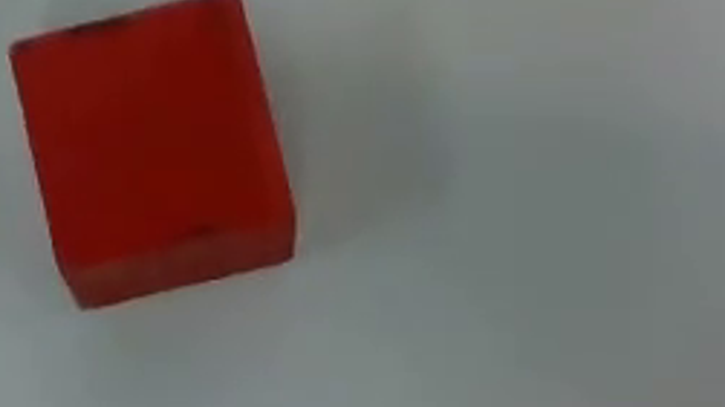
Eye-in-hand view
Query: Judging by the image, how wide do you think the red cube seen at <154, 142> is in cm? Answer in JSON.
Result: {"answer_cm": 4.8}
